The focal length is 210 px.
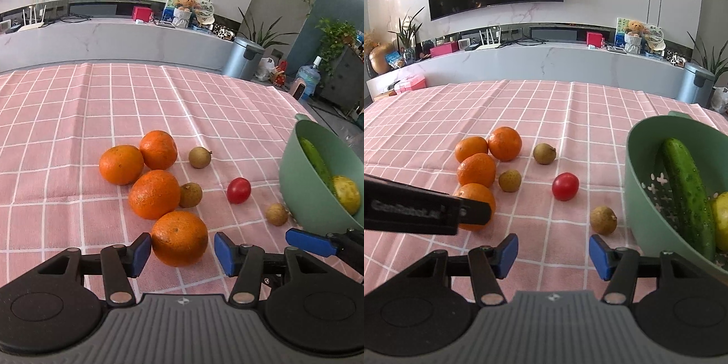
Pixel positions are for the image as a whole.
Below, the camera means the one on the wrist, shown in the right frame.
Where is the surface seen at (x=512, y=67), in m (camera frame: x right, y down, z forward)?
(-0.268, -0.902, 1.462)

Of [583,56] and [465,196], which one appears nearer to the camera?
[465,196]

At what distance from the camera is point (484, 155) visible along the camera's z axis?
21.5 centimetres

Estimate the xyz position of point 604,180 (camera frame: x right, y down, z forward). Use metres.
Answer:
(0.067, -0.002, 0.236)

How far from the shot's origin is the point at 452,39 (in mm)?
1509

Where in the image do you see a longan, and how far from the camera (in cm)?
[603,219], 17.8 cm

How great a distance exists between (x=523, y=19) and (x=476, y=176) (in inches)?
70.01

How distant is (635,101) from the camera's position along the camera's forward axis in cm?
40.1

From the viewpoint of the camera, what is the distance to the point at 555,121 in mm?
329

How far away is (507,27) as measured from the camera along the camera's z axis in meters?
1.419

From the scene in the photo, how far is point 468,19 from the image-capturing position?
1352mm

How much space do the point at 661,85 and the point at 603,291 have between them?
1711mm

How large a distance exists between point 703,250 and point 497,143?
0.243 m

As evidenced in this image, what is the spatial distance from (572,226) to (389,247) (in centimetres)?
20.1

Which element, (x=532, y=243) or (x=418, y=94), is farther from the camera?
(x=418, y=94)

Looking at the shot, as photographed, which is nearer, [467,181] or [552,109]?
[467,181]

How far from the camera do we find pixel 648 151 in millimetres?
204

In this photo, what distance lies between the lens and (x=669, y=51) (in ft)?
4.171
